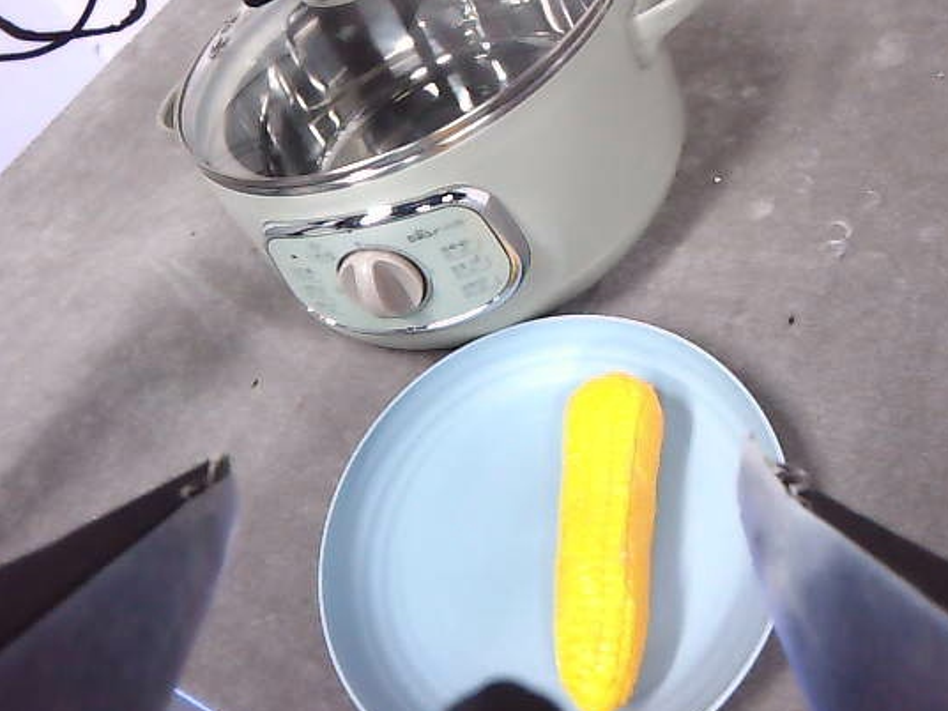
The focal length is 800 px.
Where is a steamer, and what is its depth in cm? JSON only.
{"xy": [602, 131], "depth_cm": 35.1}
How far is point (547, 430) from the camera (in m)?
0.373
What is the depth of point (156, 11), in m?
0.911
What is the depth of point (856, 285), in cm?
36.5
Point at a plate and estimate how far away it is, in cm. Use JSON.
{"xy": [423, 519], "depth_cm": 36.9}
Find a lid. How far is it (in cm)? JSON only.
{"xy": [423, 23], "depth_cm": 49.0}
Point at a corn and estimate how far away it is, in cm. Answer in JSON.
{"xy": [605, 538], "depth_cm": 29.6}
